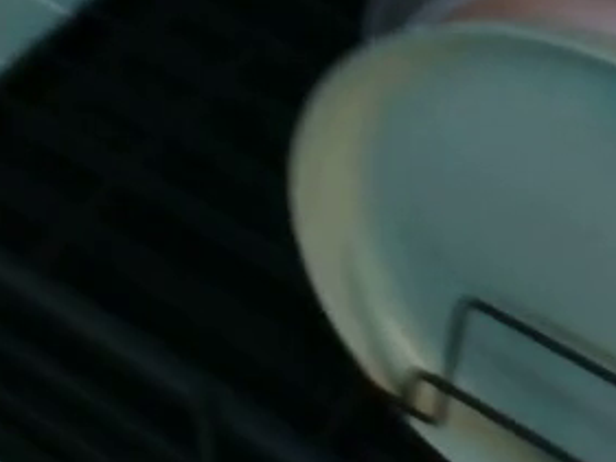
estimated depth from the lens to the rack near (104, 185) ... 0.546 metres
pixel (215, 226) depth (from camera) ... 0.532 metres
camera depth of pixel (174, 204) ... 0.539 metres
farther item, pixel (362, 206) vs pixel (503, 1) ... pixel (362, 206)
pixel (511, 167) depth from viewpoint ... 0.372 metres
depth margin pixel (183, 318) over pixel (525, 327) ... 0.102 metres
